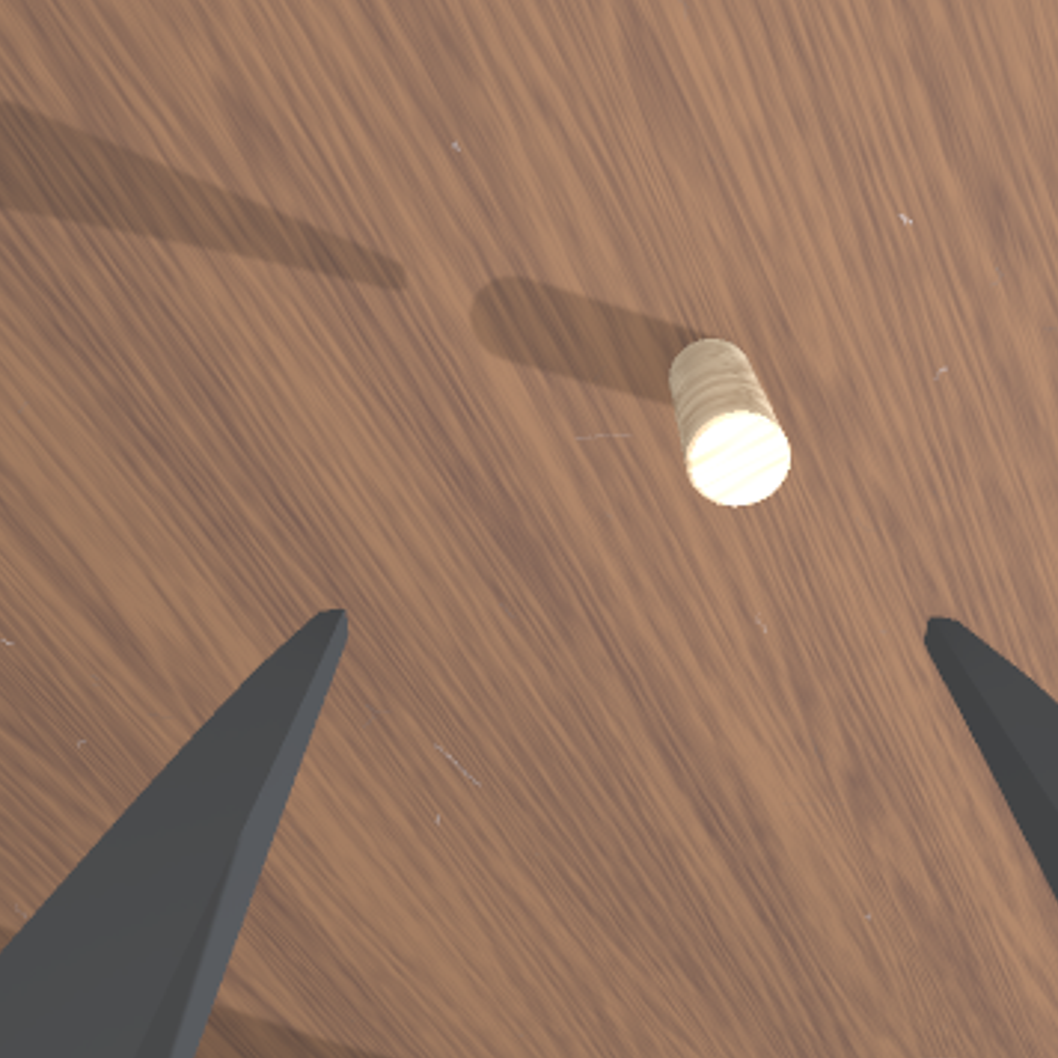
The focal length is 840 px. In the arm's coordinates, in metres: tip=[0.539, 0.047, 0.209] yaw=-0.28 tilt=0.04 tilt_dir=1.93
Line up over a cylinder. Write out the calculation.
Cylinder: pixel (726, 426)
Spot straight below the gripper: (625, 393)
Gap right in the image ≈ 0.022 m
Gap up in the image ≈ 0.015 m (measured parallel to the ground, though from here the point appears below the landing spot)
Image right, in the arm's axes = (cos(yaw), sin(yaw)) = (cos(-0.28), sin(-0.28)) = (0.961, -0.276)
Image up, in the arm's axes = (-sin(yaw), cos(yaw)) = (0.276, 0.961)
Move = gap right · image right + gap up · image up = 0.022 · (0.961, -0.276) + 0.015 · (0.276, 0.961) = (0.025, 0.008) m
New position = tip + move = (0.539, 0.047) + (0.025, 0.008) = (0.564, 0.055) m
Length of the move = √(0.025² + 0.008²) = 0.026 m
Lined up to begin with (within 0.02 m)? 0.026 ≥ 0.02, so no
